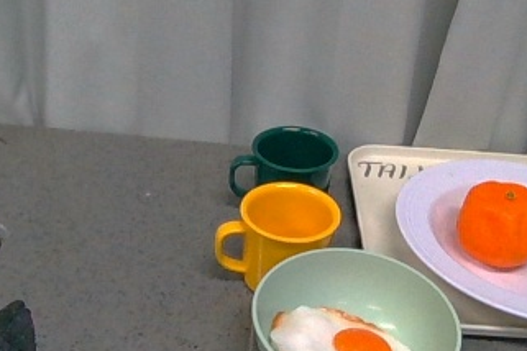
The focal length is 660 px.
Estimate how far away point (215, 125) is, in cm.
71.2
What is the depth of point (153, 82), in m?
0.69
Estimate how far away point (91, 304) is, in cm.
50.2
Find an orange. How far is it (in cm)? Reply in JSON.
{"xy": [503, 225], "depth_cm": 52.8}
